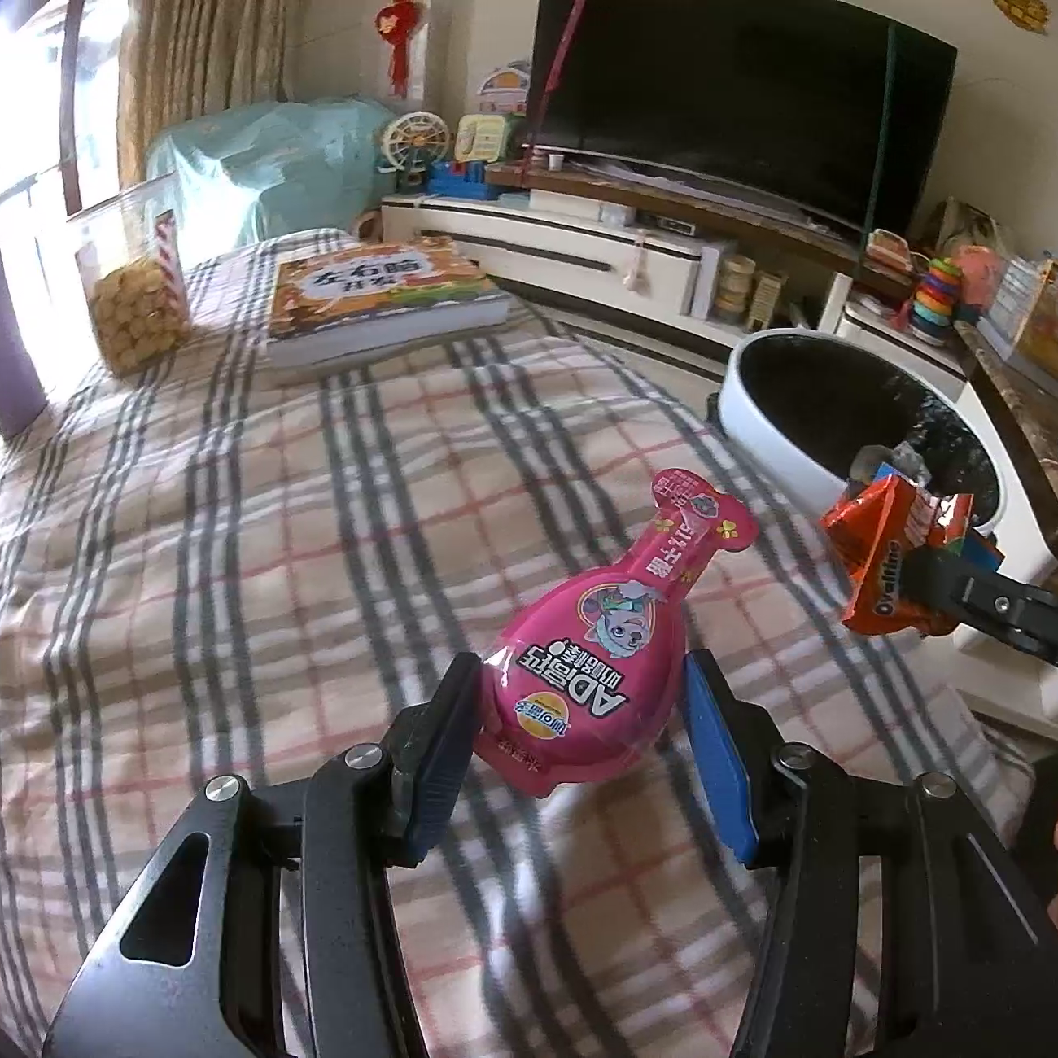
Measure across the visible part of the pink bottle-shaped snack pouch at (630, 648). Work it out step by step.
Real size: about 3.9 cm
Edges: (560, 584), (679, 693)
Size in pixels = sqrt((679 - 560)^2 + (693 - 584)^2) = 161 px
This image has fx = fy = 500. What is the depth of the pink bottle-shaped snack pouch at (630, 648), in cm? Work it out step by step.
Distance = focal length * real size / size in pixels = 500 * 3.9 / 161 = 12.1 cm
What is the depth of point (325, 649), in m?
0.15
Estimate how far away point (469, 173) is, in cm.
132.7
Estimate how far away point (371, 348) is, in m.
0.28
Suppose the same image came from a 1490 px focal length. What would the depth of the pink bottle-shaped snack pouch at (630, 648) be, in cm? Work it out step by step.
Distance = focal length * real size / size in pixels = 1490 * 3.9 / 161 = 36.1 cm
